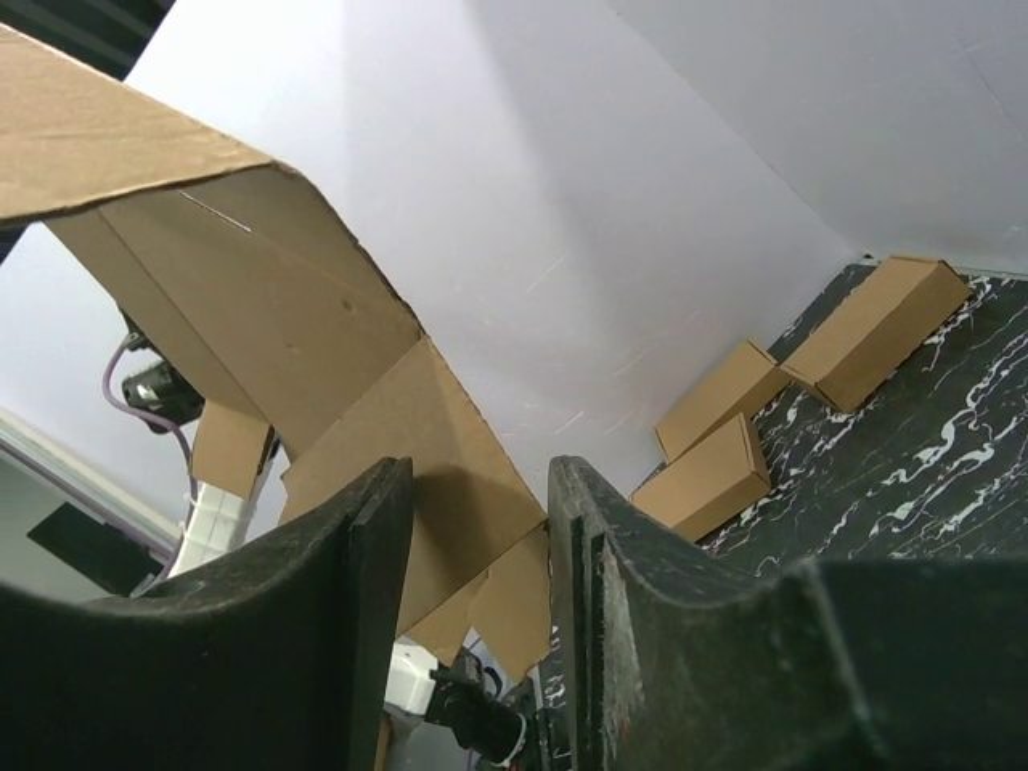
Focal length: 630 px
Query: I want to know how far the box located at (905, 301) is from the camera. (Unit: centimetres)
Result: 66.2 cm
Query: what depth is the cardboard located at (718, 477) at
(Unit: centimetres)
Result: 75.8 cm
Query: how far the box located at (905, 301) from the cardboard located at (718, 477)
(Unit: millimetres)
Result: 277 mm
